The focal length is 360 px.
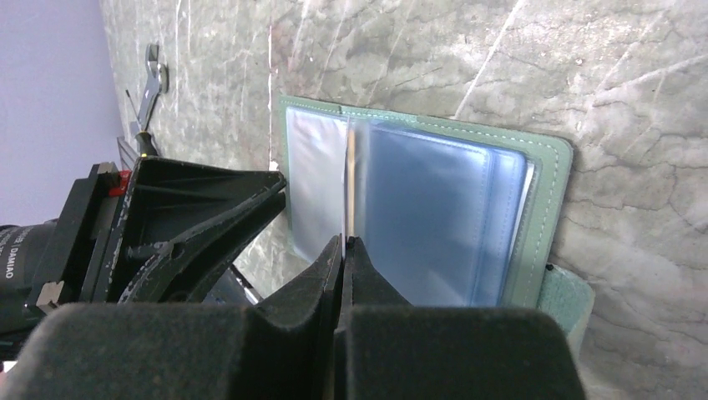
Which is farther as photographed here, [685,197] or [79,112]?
[79,112]

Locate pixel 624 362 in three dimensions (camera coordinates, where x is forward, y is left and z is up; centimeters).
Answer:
(11.0, -8.2, -5.1)

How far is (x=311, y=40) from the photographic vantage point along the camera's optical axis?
0.19 m

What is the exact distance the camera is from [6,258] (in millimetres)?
156

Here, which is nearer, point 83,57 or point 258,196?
point 258,196

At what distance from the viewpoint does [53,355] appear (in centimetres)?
3.0

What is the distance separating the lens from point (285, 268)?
0.27 m

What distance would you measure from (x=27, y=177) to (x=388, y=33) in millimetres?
712

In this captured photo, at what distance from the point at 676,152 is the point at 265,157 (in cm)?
21.9

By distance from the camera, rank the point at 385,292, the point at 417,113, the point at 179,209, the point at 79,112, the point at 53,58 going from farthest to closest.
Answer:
the point at 79,112 → the point at 53,58 → the point at 179,209 → the point at 417,113 → the point at 385,292

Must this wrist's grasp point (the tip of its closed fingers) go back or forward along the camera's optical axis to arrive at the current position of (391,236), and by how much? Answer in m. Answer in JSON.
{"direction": "forward", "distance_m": 0.019}

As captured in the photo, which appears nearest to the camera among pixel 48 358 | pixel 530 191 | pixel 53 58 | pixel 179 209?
pixel 48 358

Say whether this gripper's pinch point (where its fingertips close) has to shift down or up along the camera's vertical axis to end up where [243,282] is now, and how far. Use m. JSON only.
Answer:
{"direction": "down", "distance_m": 0.061}

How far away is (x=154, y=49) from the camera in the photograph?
381 millimetres

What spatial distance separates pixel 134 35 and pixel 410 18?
0.43m

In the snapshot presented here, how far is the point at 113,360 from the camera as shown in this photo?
0.03 metres

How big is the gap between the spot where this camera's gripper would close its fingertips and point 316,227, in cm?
7.1

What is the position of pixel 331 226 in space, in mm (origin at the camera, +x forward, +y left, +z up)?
(204, 16, -16)

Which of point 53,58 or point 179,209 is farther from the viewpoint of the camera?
point 53,58

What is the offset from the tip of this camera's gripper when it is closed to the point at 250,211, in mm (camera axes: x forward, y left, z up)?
(59, 57, 11)

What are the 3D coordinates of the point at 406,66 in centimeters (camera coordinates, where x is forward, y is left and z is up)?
(14.7, -1.8, 5.4)

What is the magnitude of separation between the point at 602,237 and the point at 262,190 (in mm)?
172

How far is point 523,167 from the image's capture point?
0.12m

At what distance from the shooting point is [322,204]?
0.21m

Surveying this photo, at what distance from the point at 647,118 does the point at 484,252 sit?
0.211 ft

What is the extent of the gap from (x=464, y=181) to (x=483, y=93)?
32 mm

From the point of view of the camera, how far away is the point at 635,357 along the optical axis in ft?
0.35
